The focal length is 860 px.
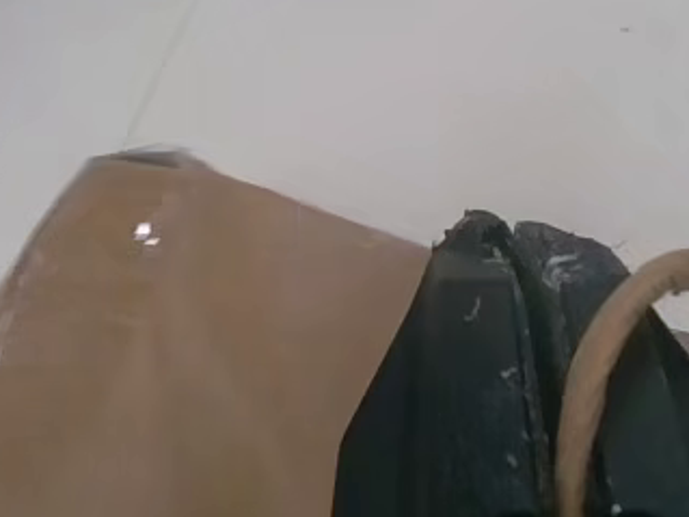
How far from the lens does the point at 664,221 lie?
9.90 inches

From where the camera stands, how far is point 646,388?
0.064 metres

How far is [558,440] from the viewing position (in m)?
0.061

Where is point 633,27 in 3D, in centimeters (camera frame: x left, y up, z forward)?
(-11.2, 8.9, 31.6)

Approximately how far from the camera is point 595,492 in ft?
0.194

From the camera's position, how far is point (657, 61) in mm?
299

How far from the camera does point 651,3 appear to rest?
0.322 metres

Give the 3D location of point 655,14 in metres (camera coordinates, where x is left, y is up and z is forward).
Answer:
(-0.121, 0.095, 0.316)

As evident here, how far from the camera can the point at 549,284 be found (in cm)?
7.3

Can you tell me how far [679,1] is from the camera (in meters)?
0.316

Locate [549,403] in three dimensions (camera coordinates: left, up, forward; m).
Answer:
(-0.015, -0.011, 0.064)

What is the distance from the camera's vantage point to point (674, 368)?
0.066 metres
